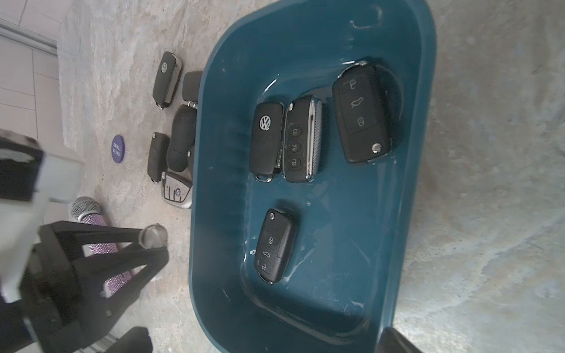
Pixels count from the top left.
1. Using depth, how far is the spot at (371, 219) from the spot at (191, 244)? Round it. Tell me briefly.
Just about 16 cm.
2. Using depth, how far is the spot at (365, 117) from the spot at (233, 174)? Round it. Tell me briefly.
Just about 13 cm.
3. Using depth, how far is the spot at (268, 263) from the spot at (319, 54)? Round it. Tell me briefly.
Just about 18 cm.
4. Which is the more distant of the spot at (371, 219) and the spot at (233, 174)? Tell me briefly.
The spot at (233, 174) is more distant.
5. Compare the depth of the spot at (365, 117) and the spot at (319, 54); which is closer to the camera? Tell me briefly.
The spot at (365, 117) sits closer.
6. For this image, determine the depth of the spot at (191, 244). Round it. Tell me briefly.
Close to 21 cm.
